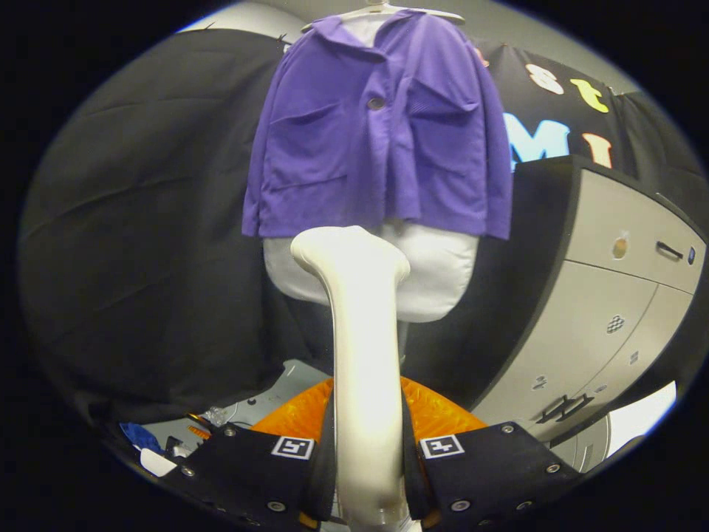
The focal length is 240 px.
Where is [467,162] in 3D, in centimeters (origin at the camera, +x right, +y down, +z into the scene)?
(13.0, -14.1, 23.8)

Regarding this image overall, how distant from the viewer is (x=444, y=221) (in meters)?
0.26

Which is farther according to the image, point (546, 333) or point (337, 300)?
point (546, 333)

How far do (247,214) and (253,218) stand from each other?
17 mm

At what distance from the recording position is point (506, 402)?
36.1 cm

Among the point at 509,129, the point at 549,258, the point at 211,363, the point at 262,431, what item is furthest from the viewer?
the point at 211,363

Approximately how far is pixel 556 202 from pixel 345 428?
14.66 inches

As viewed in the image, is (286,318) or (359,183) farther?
(286,318)

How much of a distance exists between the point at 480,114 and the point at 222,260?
0.91 meters

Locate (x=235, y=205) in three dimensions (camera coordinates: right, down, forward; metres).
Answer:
(-0.451, -0.268, 0.817)

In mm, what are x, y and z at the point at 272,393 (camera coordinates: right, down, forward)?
(-387, 666, 926)

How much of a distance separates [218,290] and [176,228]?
312mm

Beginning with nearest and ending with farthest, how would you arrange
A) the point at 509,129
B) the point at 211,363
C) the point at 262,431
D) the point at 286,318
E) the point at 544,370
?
the point at 262,431 < the point at 544,370 < the point at 509,129 < the point at 211,363 < the point at 286,318

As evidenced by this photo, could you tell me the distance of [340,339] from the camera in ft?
0.38

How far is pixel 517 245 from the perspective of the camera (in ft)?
1.15

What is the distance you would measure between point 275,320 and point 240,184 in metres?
0.69

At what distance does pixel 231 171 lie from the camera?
76.6cm

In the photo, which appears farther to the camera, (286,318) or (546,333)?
(286,318)

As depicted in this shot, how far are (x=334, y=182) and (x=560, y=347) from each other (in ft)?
1.50

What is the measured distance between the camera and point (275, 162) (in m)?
0.30

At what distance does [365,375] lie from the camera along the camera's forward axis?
0.10 metres

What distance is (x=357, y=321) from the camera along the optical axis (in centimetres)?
11.8

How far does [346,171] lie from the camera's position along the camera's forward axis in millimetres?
268
